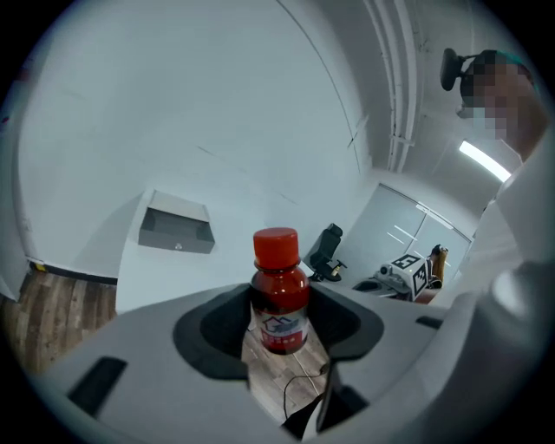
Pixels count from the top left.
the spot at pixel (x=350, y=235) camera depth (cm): 236.9
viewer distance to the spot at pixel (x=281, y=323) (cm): 9.5
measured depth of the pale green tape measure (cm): pale green tape measure not found
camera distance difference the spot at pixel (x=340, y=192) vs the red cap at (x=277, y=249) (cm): 174.4
